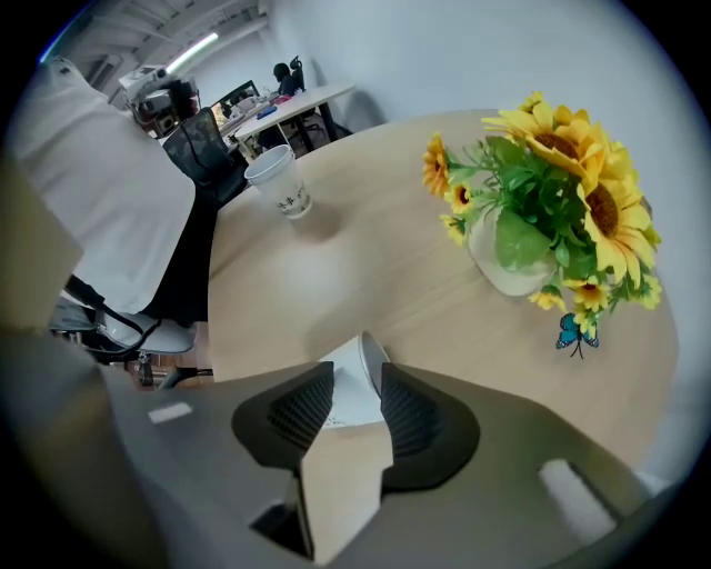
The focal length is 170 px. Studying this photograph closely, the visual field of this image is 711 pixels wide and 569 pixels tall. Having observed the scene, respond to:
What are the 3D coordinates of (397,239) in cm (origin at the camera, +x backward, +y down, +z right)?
(-21.2, -5.7, 5.2)

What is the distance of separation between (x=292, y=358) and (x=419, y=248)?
20.8cm

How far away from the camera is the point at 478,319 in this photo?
157mm

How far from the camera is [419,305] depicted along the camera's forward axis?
0.583 feet

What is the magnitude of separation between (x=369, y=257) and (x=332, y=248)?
0.180ft

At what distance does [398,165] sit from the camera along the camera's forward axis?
26.6 centimetres

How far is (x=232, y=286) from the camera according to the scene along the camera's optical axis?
9.84 inches

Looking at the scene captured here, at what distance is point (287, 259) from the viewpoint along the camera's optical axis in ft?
0.789

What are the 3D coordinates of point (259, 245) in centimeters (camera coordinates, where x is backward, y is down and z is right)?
(-26.8, -6.7, -17.4)

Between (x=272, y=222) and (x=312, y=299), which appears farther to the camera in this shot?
(x=272, y=222)

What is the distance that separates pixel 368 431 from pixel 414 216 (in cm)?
27.1

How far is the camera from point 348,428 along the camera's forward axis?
14.7 cm

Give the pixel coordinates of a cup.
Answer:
(346, 399)

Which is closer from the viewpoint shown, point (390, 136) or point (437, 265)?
point (437, 265)

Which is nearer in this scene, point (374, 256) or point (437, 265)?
point (437, 265)

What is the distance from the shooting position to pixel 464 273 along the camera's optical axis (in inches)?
6.97

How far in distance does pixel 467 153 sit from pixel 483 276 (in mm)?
268

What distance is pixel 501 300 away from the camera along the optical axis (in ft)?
0.513
